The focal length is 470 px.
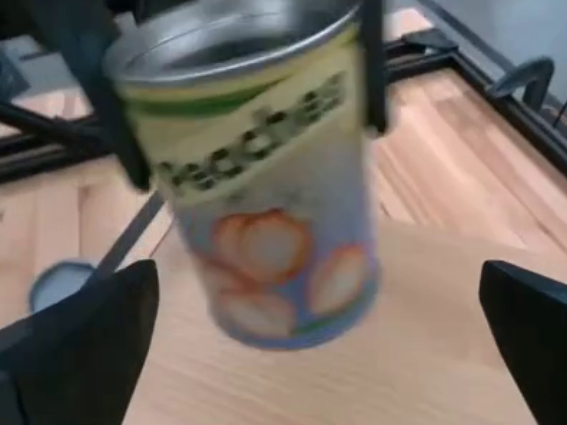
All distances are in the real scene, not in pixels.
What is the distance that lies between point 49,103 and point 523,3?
261.6 centimetres

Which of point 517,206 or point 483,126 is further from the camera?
point 483,126

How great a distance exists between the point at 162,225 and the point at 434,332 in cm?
18.1

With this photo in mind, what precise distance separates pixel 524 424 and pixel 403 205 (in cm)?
30.0

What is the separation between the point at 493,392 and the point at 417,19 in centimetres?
65.4

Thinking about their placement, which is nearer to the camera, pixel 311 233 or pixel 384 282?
pixel 311 233

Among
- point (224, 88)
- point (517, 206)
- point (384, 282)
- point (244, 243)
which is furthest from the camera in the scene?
point (517, 206)

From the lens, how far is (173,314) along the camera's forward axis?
273mm

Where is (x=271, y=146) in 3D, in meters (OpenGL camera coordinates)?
(-0.003, 0.016, -0.113)

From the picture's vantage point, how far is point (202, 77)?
4.02 inches

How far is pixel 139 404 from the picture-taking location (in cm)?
24.2

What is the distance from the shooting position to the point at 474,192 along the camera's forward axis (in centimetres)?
50.5

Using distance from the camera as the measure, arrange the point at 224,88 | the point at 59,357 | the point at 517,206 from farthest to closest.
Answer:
the point at 517,206, the point at 224,88, the point at 59,357

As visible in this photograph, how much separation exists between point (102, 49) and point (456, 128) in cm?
51.8

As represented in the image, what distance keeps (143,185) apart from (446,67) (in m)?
0.620

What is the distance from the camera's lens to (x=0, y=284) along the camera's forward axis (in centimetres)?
47.6

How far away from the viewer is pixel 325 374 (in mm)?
246

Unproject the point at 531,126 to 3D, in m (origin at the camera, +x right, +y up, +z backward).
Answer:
(0.297, 0.103, -0.548)

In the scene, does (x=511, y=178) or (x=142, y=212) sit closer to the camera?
(x=142, y=212)

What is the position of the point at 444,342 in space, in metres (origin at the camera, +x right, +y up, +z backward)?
(0.086, -0.070, -0.250)

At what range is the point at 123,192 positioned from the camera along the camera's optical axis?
547 millimetres

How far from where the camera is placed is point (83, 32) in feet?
0.432

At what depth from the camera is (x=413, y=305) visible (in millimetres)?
264
